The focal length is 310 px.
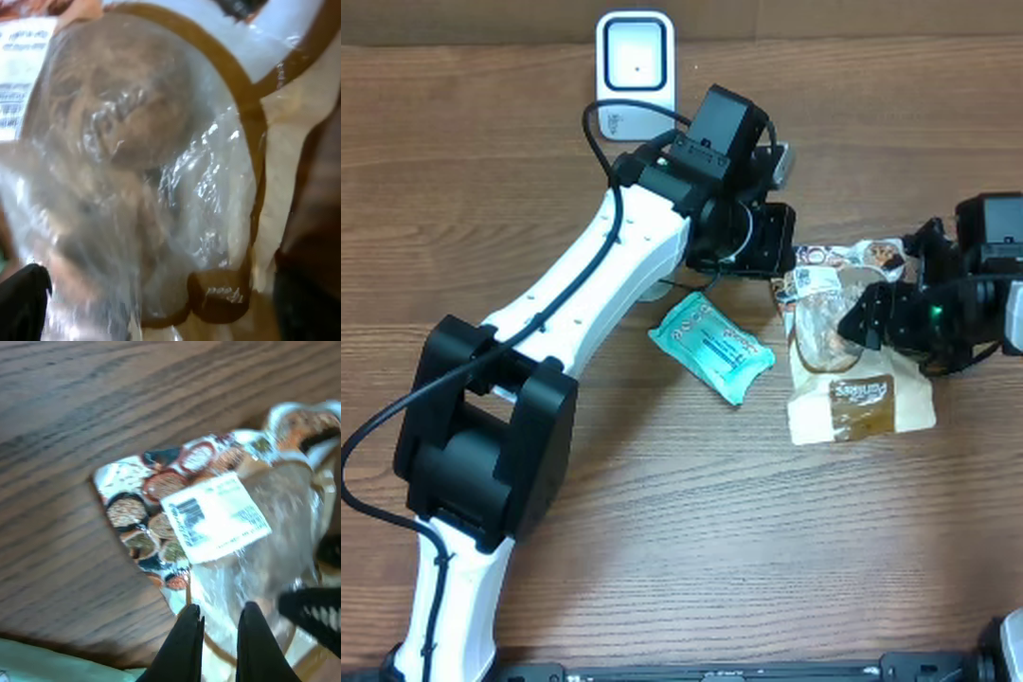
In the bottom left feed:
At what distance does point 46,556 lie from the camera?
0.520 ft

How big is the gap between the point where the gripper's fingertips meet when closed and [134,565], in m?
0.09

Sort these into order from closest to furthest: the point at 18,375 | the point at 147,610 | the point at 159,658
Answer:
the point at 159,658
the point at 18,375
the point at 147,610

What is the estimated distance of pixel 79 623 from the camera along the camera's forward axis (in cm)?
16.8

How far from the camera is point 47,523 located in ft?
0.52

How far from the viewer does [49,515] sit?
0.16 m

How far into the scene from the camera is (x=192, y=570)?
6.52 inches

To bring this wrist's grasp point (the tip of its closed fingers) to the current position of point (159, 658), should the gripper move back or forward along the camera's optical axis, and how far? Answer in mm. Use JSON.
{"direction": "back", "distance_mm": 33}

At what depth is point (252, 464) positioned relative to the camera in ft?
0.59

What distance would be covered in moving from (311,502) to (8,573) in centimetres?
17.3

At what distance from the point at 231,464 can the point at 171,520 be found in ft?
0.16

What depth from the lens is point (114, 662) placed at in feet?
0.58

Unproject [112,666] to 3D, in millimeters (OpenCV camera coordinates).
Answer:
(-32, 88, 178)

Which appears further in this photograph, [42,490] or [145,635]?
[145,635]

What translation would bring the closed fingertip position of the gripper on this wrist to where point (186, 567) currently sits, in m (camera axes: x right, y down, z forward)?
(-0.001, -0.004, 0.071)

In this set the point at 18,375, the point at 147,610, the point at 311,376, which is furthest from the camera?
the point at 311,376

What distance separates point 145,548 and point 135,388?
85 mm

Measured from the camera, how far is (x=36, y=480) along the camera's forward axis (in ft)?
0.50

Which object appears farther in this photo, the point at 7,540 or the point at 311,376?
the point at 311,376

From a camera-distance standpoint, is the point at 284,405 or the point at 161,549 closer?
the point at 161,549

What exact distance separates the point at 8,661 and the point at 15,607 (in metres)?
0.02

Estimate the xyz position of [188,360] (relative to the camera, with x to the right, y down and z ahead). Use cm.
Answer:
(1.1, -8.5, 17.3)

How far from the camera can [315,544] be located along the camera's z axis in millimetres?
196

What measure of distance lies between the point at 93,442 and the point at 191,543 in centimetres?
7.2

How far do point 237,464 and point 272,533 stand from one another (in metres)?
0.05

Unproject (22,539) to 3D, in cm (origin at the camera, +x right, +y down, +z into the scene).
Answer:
(-6.9, 1.3, 15.4)

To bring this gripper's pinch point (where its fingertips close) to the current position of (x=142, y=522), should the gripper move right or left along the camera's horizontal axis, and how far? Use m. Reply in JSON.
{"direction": "left", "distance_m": 0.025}
